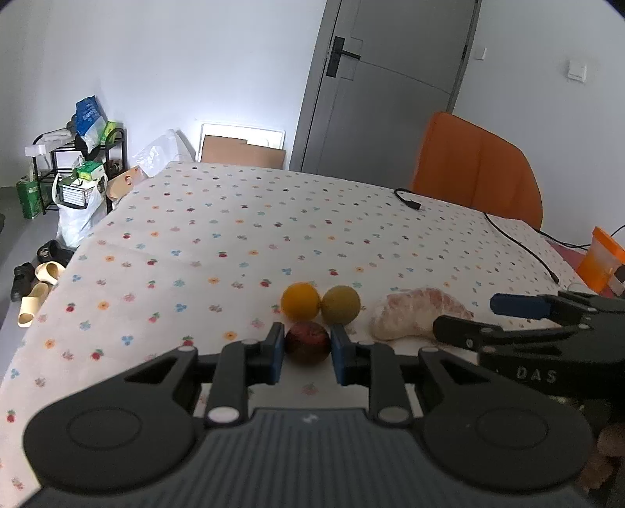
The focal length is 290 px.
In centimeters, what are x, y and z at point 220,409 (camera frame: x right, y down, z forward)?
(-2.1, 3.5, 6.1)

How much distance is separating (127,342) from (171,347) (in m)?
0.028

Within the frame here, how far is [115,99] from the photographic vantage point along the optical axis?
3.876ft

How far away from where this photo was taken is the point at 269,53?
120.6cm

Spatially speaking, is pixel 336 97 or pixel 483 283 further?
pixel 336 97

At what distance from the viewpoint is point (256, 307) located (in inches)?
7.38

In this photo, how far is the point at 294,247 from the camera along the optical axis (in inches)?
9.88

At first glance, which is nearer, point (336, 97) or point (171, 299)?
point (171, 299)

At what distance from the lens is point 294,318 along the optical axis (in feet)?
0.573

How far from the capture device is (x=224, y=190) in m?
0.316

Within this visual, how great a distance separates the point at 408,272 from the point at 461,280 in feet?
0.213

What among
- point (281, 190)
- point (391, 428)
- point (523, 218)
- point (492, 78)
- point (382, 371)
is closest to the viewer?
point (391, 428)

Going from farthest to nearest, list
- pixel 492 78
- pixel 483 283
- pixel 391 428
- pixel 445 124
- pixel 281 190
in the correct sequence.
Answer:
pixel 492 78, pixel 445 124, pixel 281 190, pixel 483 283, pixel 391 428

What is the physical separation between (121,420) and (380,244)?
0.895 feet

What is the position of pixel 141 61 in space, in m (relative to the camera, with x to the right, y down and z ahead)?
(-0.907, -1.081, 1.093)

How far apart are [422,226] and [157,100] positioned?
1.571m

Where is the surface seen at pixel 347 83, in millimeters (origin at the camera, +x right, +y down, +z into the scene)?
(200, -945, 1327)

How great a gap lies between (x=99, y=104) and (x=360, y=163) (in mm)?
1623

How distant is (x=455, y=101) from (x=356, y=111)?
63.8cm

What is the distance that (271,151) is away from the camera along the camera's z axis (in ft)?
4.818

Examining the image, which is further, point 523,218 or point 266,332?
point 523,218

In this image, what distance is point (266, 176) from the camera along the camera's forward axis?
0.371 metres

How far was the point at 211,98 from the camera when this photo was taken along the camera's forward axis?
4.292ft
